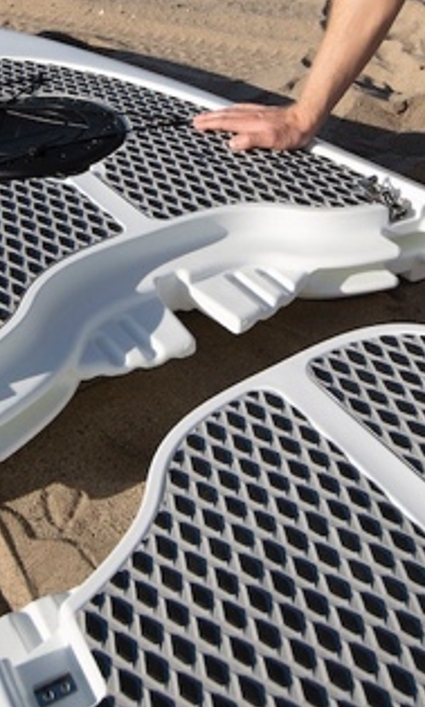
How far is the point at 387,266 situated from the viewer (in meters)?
1.72

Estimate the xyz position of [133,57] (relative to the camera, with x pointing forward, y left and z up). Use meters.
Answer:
(2.72, 0.21, 0.77)

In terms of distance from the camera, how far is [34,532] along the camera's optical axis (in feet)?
4.62

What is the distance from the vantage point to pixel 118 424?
1.57 m

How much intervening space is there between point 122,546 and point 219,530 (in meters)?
0.10

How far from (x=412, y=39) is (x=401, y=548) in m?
2.00

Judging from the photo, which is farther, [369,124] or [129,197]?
[369,124]

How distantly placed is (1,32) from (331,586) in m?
1.60

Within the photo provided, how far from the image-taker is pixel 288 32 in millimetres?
2810

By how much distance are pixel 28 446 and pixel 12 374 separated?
0.58ft

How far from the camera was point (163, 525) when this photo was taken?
112 cm

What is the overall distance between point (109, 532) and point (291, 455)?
321 mm

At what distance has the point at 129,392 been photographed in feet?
5.30

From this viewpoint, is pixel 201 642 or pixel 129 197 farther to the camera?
pixel 129 197

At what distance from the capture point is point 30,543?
4.57ft

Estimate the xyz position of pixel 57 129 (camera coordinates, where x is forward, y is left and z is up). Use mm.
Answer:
(1820, 271, 388)

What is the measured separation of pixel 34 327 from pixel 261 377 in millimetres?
320

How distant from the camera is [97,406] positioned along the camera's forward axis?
5.22 feet

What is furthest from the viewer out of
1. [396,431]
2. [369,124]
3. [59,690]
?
[369,124]

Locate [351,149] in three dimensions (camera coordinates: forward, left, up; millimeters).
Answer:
(2278, -304, 442)

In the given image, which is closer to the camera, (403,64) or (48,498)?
(48,498)

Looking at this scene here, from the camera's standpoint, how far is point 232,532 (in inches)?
43.9

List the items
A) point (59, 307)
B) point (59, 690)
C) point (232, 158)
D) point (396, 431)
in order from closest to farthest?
point (59, 690)
point (396, 431)
point (59, 307)
point (232, 158)
